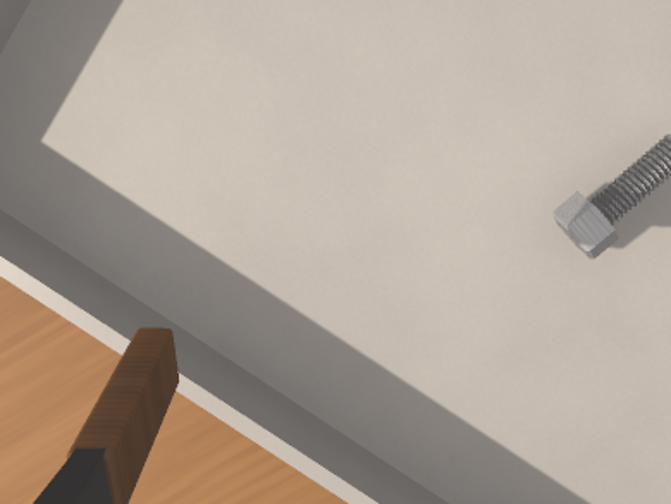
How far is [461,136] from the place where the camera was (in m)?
0.18

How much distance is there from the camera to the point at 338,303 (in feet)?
0.61

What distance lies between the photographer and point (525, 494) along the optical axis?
187 millimetres

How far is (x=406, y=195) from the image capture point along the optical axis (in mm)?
181

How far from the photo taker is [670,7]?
6.64 inches

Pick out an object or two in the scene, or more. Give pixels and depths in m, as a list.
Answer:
- tray (412, 155): 0.179 m
- bolt (618, 198): 0.167 m

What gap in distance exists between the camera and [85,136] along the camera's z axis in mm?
188

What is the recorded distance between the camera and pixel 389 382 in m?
0.19
